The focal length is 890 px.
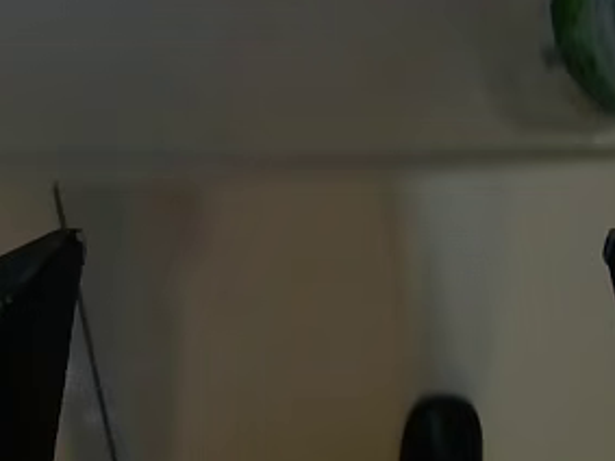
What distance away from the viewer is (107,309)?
677 mm

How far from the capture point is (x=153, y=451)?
2.256 feet

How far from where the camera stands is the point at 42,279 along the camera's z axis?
0.314 feet

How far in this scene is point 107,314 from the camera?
0.677 metres

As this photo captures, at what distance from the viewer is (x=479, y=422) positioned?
77.3cm

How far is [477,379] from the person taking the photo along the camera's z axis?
79.8cm

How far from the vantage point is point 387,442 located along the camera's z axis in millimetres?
763

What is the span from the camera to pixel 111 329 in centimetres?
67.8

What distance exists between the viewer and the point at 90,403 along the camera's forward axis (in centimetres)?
67.1
